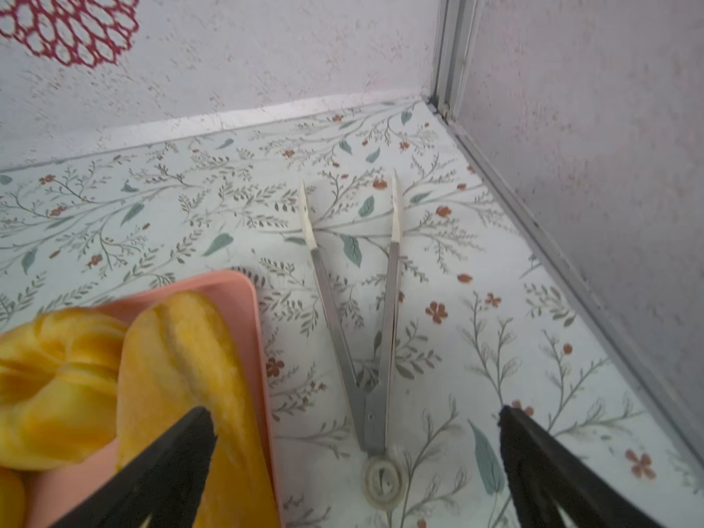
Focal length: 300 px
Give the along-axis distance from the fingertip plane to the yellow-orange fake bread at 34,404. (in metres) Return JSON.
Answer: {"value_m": 0.049}
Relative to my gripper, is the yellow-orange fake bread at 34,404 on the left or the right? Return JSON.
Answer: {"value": "left"}
